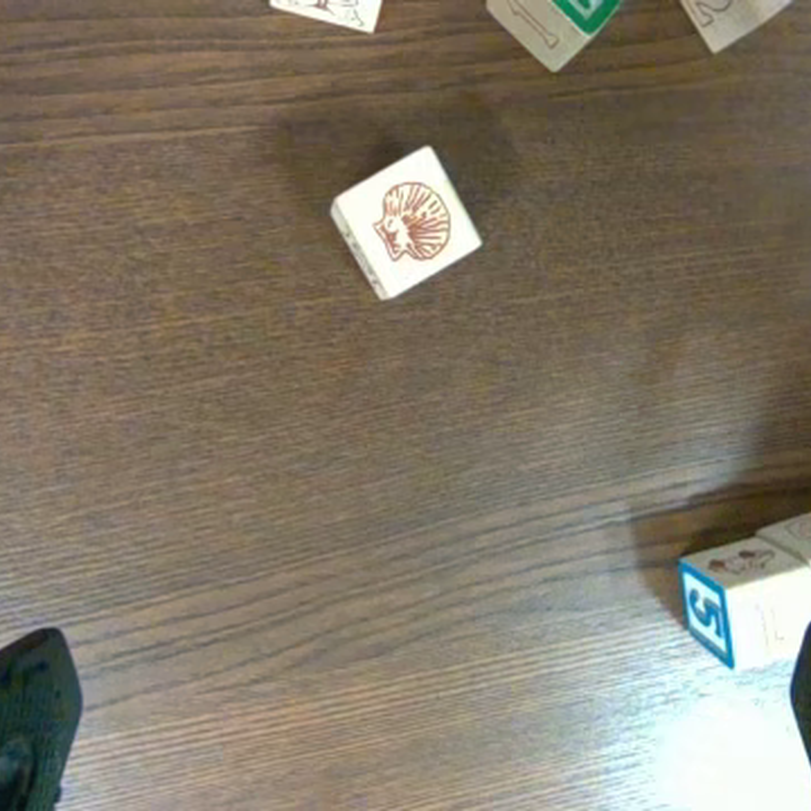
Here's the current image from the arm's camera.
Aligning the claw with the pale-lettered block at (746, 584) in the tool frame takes 95 mm right and 77 mm down.
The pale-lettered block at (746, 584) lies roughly 164 mm from the fingertips.
